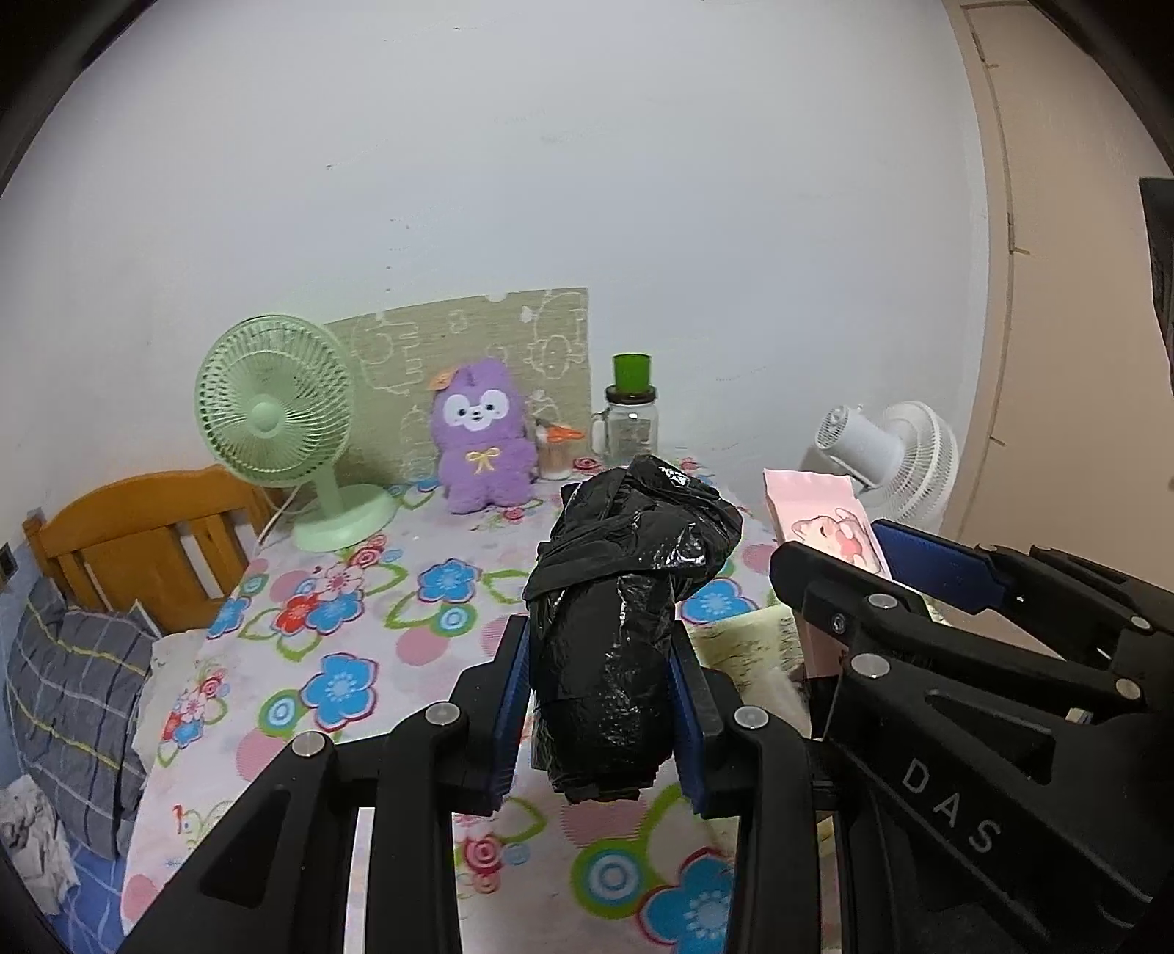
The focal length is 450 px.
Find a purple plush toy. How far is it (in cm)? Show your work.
Location: (478, 415)
Endpoints: (435, 442), (524, 428)
Size in pixels = sqrt((524 - 435)^2 + (442 - 428)^2) = 90 px
Actual size ≈ 12.9 cm
Depth = focal length * actual size / size in pixels = 450 * 12.9 / 90 = 64.5 cm
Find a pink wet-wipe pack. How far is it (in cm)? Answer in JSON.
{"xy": [817, 511], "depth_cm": 13.9}
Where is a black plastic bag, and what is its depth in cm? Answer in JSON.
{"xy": [637, 538], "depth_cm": 11.2}
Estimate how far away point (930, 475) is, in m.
0.598
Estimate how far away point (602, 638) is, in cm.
10.0
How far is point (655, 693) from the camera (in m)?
0.097
